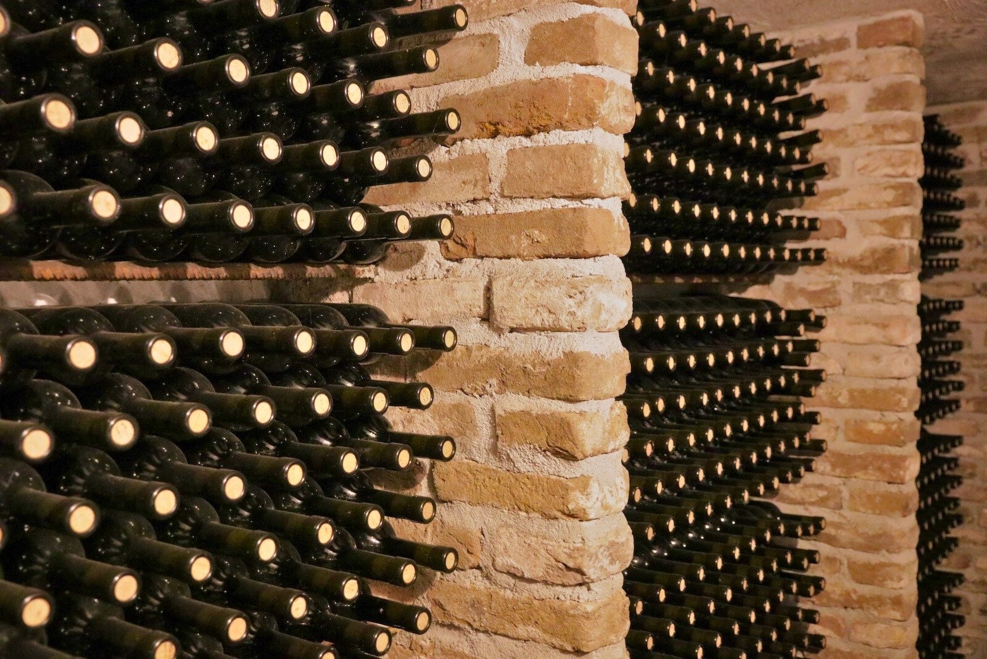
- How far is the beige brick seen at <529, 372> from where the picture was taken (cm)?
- ~148.8cm
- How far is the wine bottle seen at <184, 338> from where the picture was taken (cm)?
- ~120.0cm
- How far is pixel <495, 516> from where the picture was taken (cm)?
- ~152.3cm
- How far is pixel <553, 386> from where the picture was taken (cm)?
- ~147.2cm
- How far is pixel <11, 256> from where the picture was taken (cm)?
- ~115.6cm
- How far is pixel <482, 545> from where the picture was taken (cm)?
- ~153.3cm
